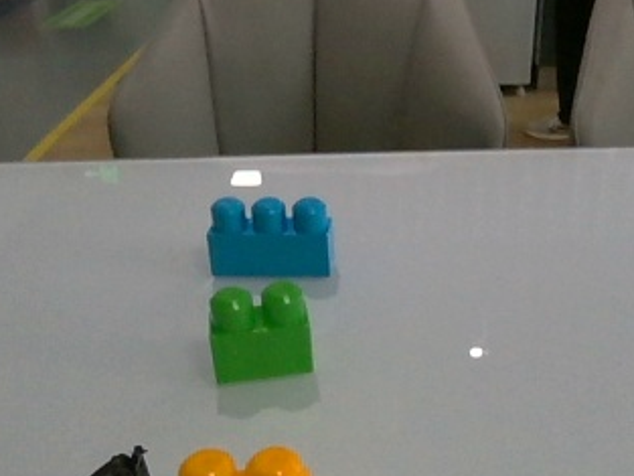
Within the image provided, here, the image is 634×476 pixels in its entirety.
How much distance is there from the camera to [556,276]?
635 mm

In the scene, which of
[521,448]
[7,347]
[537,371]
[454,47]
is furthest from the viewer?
[454,47]

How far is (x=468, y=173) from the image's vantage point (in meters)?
0.836

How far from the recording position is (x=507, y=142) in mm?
951

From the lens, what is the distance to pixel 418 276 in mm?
645

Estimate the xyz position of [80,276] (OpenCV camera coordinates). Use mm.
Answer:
(-193, 32, 680)

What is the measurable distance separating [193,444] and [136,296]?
0.187 m

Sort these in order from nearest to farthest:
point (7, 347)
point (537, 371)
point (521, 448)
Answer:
1. point (521, 448)
2. point (537, 371)
3. point (7, 347)

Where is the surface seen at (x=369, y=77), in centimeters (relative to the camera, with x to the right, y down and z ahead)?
(6.6, -19.6, 100.3)

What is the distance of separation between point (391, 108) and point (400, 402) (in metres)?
0.561

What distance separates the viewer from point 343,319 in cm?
59.6

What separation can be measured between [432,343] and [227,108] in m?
0.582

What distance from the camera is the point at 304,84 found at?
1.044 m

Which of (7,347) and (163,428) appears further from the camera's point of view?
(7,347)

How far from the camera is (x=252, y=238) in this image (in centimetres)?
63.6

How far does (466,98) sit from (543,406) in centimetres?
52.4

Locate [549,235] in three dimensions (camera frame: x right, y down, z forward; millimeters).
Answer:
(205, -2, 697)

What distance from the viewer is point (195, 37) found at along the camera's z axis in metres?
1.030

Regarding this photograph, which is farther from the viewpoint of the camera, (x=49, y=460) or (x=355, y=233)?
(x=355, y=233)

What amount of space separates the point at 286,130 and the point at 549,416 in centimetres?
65.1

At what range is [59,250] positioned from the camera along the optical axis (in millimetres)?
725

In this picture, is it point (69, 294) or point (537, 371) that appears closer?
point (537, 371)

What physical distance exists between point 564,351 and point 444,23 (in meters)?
0.540
